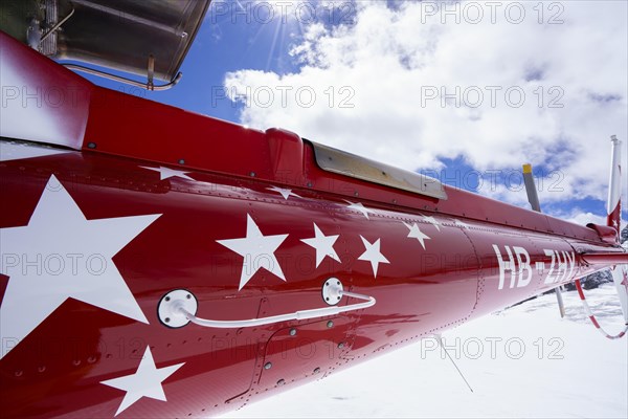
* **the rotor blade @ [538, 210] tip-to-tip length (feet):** 5.6
